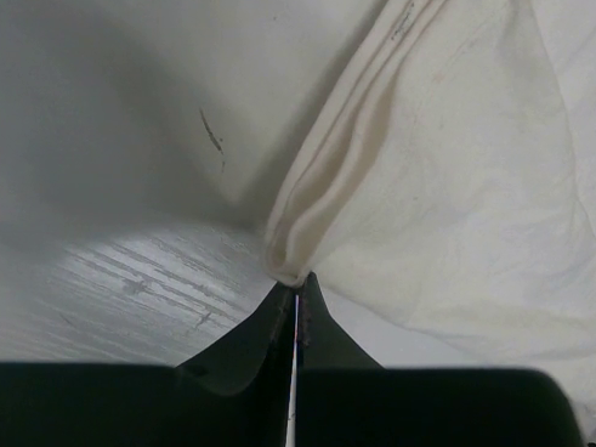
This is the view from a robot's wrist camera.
Prompt: Answer this for the image: the surface at <220, 215> closer to the camera than the surface at <531, 434>?
Response: no

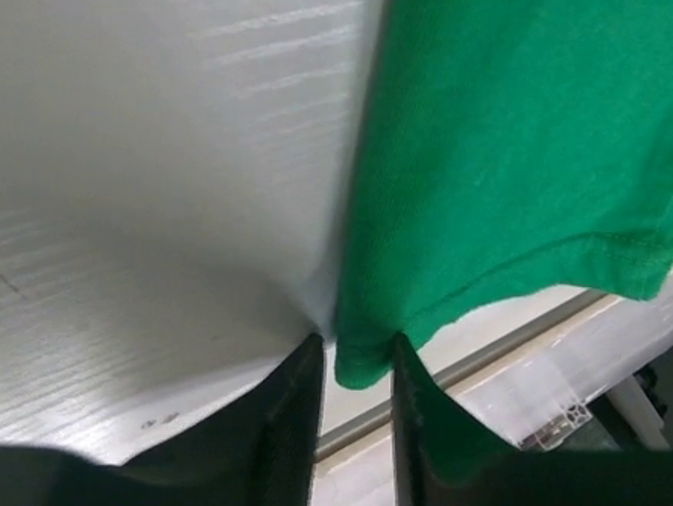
Prompt: Answer this for the image: the surface at <157, 224> closer to the camera than the surface at <380, 444>?
Response: yes

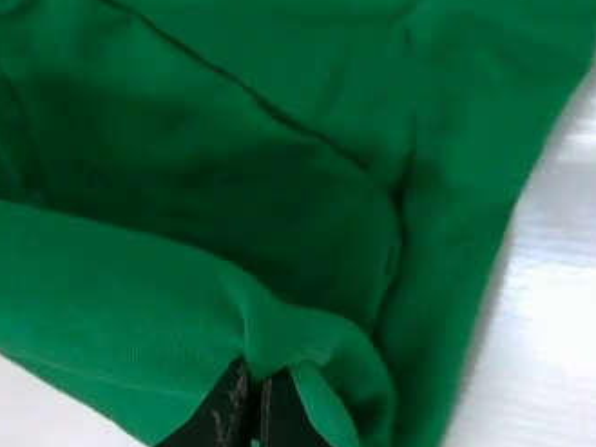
Prompt: Answer this for the image: the surface at <225, 420> closer to the camera than the surface at <218, 321>?
Response: yes

